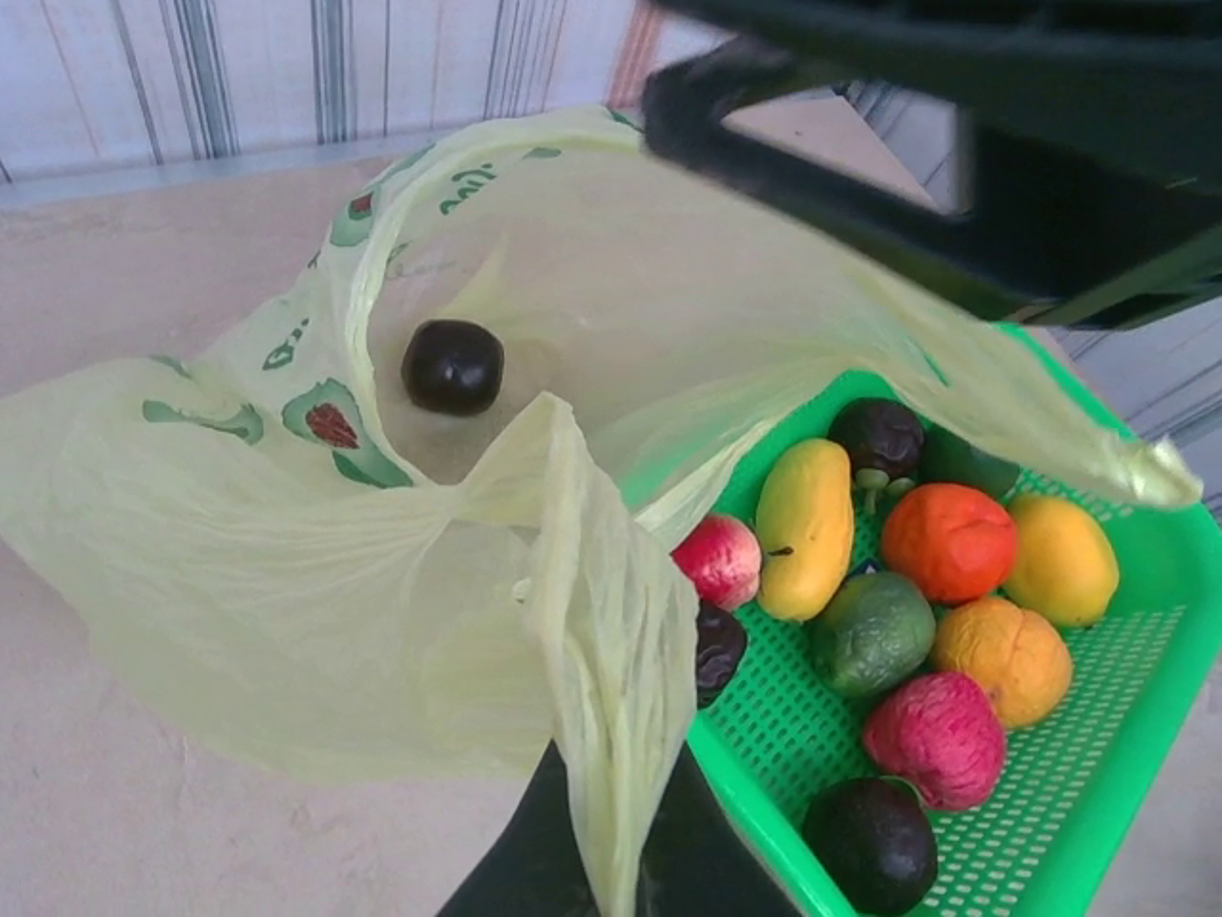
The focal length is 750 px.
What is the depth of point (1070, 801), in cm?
35.2
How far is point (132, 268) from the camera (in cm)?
44.3
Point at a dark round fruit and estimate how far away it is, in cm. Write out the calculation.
Location: (451, 371)
Edge pixels: (404, 359), (500, 375)
Span in the image = √((500 − 404)² + (375 − 359)²) = 97 px
Physical span ≈ 5.4 cm
Depth = focal length × physical span ÷ span in the image = 750 × 5.4 ÷ 97 = 41.8 cm
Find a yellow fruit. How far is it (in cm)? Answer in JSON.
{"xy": [995, 640], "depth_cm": 40.6}
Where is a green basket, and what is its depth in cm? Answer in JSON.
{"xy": [1028, 854], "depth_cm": 33.6}
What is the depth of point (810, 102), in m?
0.75
